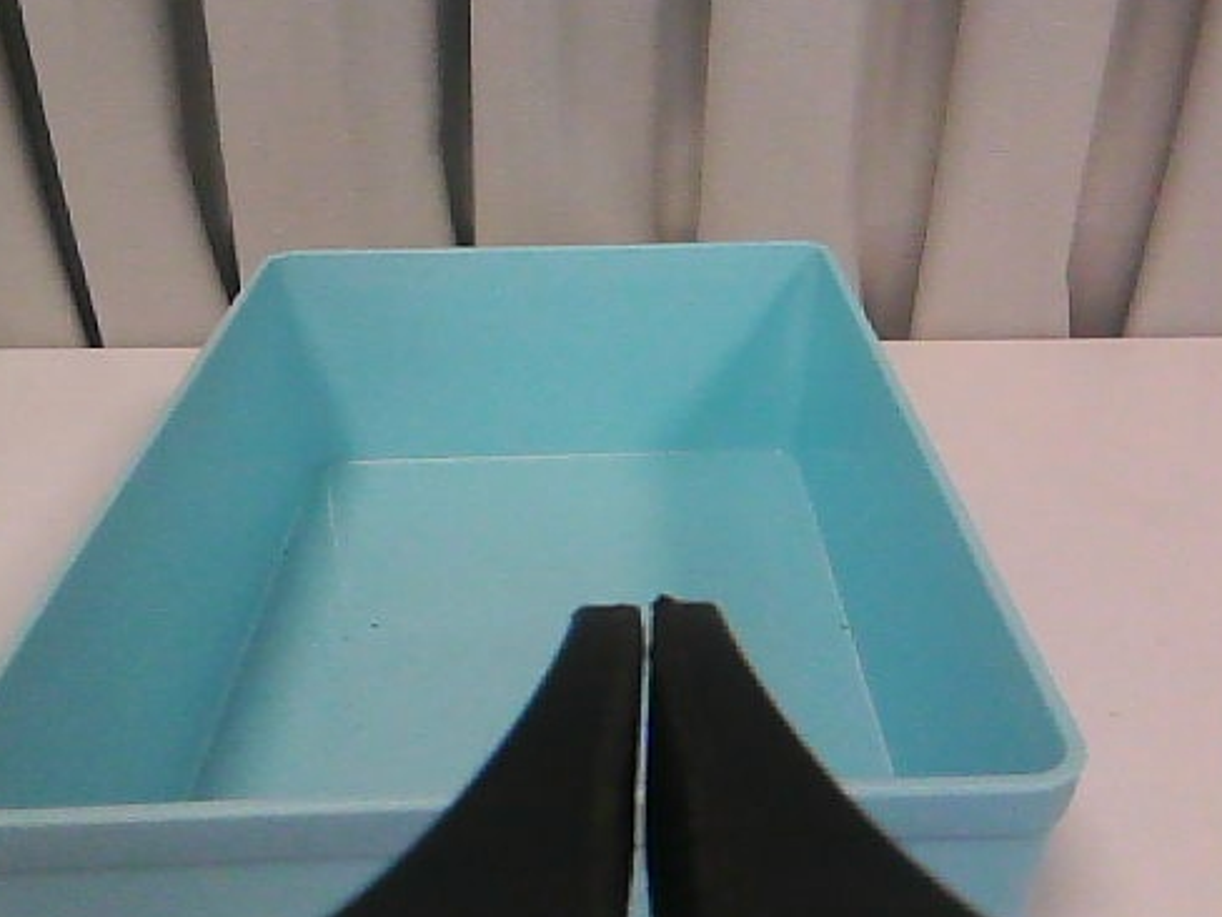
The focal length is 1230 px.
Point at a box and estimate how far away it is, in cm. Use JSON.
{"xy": [502, 269], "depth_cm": 53.1}
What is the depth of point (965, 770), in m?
0.337
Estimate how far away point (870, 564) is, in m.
0.448
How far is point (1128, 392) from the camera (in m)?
0.649
